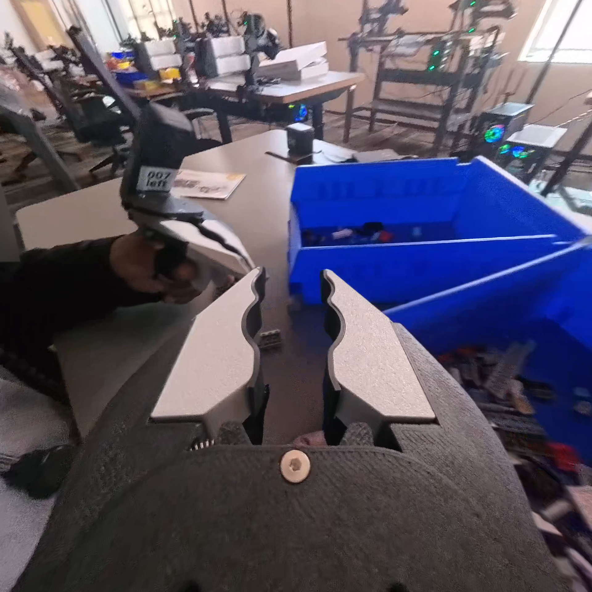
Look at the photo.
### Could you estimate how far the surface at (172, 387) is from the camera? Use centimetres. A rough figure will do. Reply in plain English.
The depth is 7 centimeters.

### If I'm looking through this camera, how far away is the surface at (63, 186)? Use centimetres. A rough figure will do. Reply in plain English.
The depth is 160 centimeters.

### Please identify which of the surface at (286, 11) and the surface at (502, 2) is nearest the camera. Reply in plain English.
It looks like the surface at (502, 2) is nearer.

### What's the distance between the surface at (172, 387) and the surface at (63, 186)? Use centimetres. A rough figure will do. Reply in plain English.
Somewhere around 223 centimeters.

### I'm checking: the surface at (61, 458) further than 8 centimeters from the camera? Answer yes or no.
Yes.

